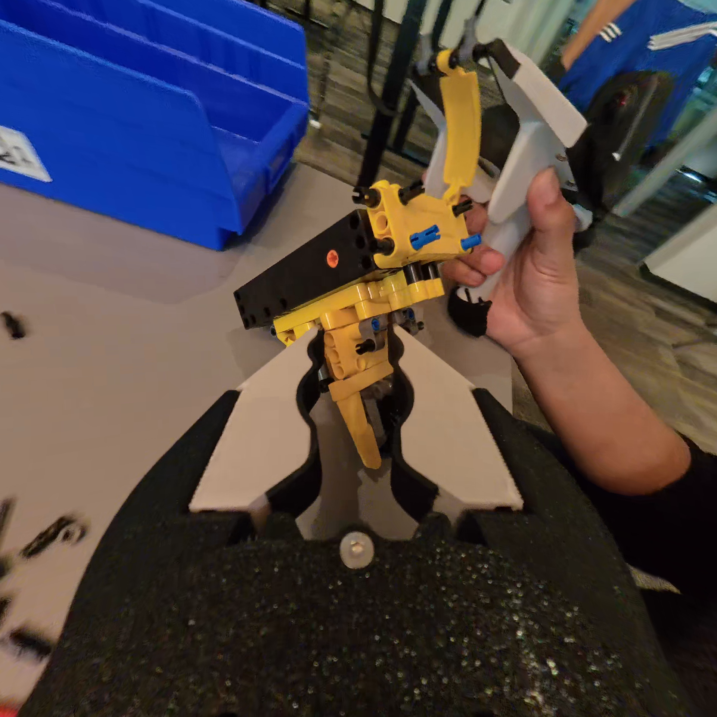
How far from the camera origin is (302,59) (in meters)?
0.280

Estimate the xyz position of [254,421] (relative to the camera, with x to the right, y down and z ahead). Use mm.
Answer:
(-29, 17, 82)

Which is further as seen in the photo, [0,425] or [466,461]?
[0,425]

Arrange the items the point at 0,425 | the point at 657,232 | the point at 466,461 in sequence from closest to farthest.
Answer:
the point at 466,461 < the point at 0,425 < the point at 657,232

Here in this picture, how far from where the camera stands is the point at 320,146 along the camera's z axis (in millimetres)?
1964

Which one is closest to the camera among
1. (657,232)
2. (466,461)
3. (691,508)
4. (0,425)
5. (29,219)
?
(466,461)

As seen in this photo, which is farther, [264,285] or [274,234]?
[274,234]

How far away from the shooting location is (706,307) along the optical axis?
2.239 meters

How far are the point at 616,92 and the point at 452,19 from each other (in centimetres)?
669.3

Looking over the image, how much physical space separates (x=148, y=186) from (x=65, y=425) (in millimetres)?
150

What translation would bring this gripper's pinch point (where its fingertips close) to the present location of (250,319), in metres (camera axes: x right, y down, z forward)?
(-0.062, -0.008, 0.021)

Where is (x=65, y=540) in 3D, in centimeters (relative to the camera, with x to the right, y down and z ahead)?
(-12.0, 7.4, 12.3)

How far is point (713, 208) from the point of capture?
1935 millimetres

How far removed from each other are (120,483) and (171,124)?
181mm

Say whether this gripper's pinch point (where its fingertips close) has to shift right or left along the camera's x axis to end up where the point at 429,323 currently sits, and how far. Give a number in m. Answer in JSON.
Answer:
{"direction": "right", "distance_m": 0.061}

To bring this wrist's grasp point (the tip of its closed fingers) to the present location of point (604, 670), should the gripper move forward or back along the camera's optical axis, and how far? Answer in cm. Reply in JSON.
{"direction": "back", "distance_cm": 11.3}

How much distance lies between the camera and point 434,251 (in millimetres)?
121

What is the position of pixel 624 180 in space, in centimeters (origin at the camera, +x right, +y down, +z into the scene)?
(19.1, -12.7, 21.6)

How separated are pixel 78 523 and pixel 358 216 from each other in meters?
0.171

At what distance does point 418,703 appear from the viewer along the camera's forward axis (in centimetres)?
3.7

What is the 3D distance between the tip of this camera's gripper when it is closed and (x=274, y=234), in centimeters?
16.3

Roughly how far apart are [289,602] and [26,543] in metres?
0.147

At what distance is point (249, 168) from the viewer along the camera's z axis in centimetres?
21.6

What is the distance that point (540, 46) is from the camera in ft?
13.777

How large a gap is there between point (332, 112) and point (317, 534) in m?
2.971

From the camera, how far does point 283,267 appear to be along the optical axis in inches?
5.64

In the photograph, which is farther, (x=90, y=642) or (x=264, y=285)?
(x=264, y=285)
